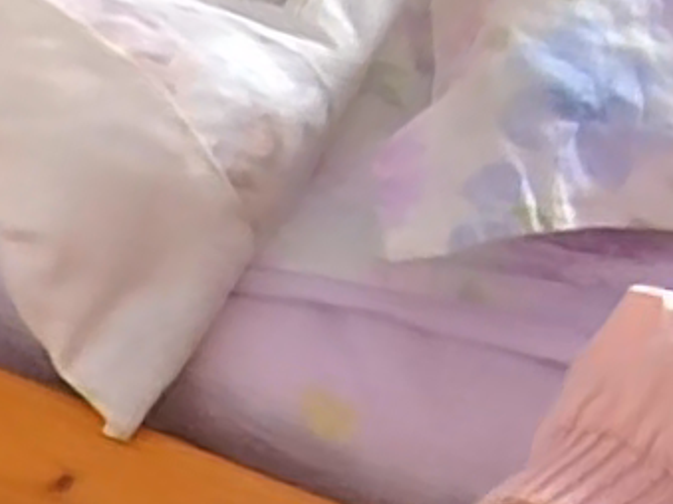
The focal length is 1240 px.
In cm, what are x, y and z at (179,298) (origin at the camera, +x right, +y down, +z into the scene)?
(-5.4, 1.6, 43.1)

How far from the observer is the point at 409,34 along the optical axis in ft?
1.912

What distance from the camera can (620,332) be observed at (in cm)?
32.0

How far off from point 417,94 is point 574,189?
0.421 ft

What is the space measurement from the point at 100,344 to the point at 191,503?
0.063 metres

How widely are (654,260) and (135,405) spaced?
0.186 meters

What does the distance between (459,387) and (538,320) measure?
0.116 ft

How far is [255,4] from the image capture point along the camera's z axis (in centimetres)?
46.6

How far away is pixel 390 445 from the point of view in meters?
0.430

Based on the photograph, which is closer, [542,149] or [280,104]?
[542,149]

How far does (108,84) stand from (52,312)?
8.1 centimetres

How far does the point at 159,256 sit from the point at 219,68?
6.7 cm

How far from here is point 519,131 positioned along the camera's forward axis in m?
0.394

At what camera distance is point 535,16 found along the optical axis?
40.8cm

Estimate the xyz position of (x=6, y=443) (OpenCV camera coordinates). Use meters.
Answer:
(-0.115, 0.067, 0.433)

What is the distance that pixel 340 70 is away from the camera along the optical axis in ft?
1.491

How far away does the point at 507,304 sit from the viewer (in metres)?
0.426

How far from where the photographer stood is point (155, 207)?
1.364 feet

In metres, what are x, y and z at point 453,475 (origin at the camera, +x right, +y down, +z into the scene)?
(0.039, 0.075, 0.419)
